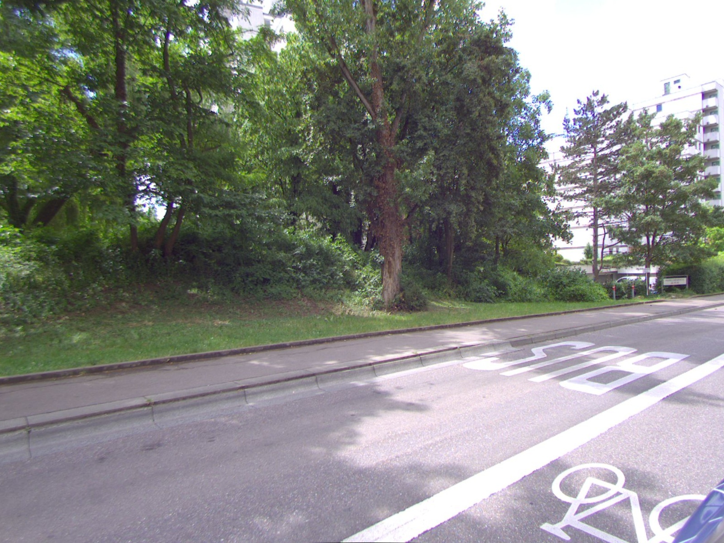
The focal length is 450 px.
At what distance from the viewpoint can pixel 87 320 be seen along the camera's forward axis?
9.81 metres

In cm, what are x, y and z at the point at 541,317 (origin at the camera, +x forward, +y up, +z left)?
(1235, -123, -496)

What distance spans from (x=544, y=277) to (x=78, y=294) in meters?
19.6

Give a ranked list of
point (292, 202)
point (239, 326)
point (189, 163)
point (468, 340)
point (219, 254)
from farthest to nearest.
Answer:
1. point (292, 202)
2. point (219, 254)
3. point (189, 163)
4. point (239, 326)
5. point (468, 340)

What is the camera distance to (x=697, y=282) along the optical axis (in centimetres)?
2471

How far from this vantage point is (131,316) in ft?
33.7

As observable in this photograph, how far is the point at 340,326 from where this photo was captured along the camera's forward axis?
387 inches

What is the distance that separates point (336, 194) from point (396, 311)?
12292mm

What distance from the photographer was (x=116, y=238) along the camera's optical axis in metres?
13.9

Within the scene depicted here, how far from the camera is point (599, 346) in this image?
8573 mm

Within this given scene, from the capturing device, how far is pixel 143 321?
10.0 metres

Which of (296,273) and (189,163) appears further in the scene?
(296,273)

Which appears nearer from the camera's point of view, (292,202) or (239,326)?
(239,326)

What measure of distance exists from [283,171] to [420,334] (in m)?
13.3

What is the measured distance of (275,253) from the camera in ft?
49.2

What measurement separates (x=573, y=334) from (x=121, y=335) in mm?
9469

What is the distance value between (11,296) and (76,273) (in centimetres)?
160

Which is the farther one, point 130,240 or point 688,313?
point 688,313

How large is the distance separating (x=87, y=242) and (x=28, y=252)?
1676 millimetres

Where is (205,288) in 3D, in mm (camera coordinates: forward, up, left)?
(12709, -462, 4418)

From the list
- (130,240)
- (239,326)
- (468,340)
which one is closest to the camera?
(468,340)

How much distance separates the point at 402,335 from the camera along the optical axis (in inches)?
352

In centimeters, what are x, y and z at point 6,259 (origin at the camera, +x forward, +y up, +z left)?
(1129, 29, 885)
